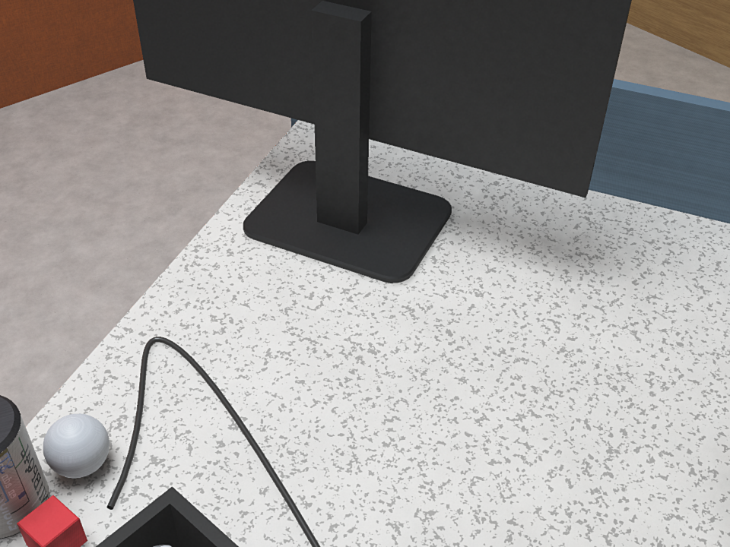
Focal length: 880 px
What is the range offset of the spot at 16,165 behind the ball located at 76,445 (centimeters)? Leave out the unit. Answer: 189
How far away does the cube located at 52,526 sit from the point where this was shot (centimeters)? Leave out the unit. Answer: 71
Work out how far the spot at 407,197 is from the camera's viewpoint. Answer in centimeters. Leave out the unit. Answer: 109
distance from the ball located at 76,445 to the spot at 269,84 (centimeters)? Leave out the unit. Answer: 46
